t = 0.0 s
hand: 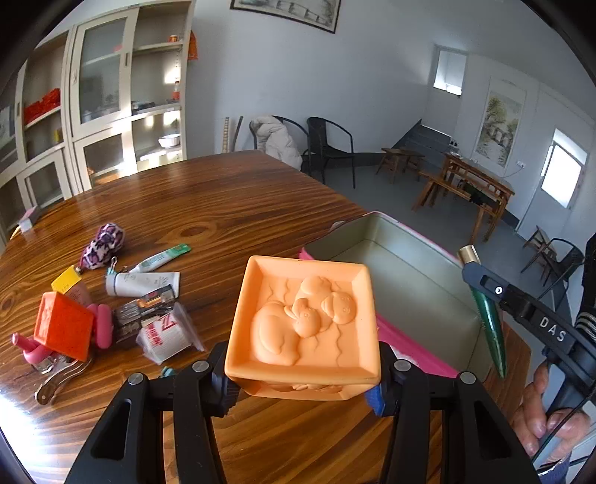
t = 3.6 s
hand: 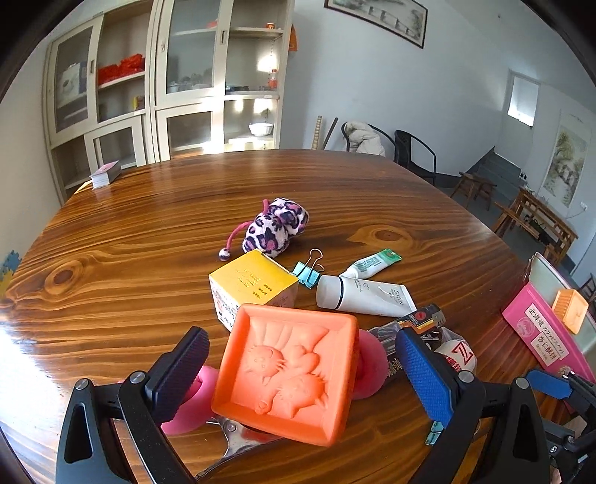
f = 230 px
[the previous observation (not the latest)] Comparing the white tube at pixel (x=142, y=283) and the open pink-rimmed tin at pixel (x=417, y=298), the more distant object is the open pink-rimmed tin.
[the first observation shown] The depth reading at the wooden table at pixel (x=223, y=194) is 0.458m.
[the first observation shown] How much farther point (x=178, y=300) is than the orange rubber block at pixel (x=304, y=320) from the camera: 0.162m.
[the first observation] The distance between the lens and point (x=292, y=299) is 0.090m.
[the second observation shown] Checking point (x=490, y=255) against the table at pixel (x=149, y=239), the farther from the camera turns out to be point (x=490, y=255).
